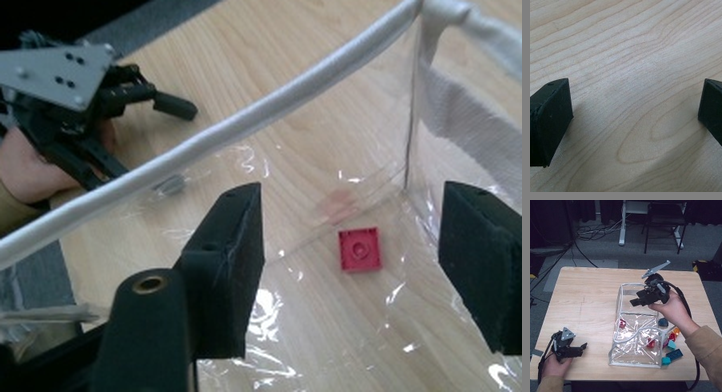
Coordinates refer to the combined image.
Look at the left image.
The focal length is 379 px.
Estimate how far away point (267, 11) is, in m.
0.432
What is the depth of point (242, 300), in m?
0.079
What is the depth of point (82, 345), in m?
0.064
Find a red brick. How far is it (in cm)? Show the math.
Location: (361, 251)
Endpoints: (339, 253), (380, 247)
Apparent span = sqrt((380 - 339)**2 + (253 - 247)**2) = 41 px
Physical span ~ 3.2 cm
Distance from the camera = focal length * physical span / apparent span = 379 * 3.2 / 41 = 29.6 cm
